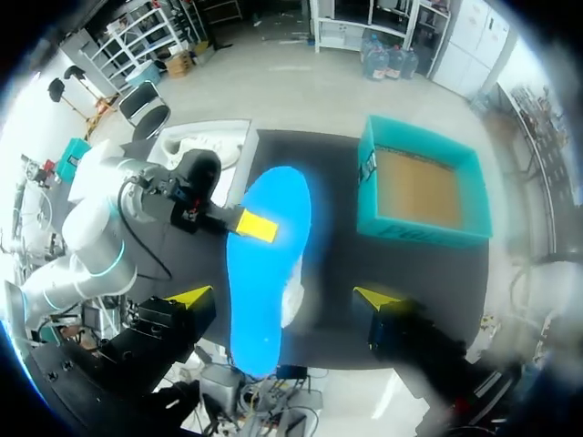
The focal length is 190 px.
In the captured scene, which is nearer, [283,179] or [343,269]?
[283,179]

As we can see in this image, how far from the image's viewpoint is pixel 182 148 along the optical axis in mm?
516

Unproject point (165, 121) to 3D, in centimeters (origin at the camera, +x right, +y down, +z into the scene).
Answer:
(-85.5, -70.8, 103.6)

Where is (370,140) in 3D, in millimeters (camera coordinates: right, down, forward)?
(198, -188, 390)

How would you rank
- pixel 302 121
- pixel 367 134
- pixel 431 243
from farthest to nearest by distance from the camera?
pixel 302 121 → pixel 431 243 → pixel 367 134

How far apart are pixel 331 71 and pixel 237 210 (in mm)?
2345

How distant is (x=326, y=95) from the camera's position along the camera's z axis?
5.190ft

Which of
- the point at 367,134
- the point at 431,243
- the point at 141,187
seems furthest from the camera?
the point at 431,243

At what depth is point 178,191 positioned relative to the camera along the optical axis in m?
0.169

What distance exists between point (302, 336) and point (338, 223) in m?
0.320

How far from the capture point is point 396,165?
0.516 metres

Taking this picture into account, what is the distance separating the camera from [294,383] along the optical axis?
3.013 feet

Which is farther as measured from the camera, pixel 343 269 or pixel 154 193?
pixel 343 269

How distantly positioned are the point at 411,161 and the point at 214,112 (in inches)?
75.04

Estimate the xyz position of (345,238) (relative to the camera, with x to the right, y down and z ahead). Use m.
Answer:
(0.159, 0.048, 0.492)

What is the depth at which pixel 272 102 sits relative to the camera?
1.624m

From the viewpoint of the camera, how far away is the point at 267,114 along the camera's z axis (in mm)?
1590

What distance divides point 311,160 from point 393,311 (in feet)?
1.773

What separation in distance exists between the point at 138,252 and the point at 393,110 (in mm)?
2217

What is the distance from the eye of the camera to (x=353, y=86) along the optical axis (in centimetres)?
158.6

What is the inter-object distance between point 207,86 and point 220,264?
7.948 ft

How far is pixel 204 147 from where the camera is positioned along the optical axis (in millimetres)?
520
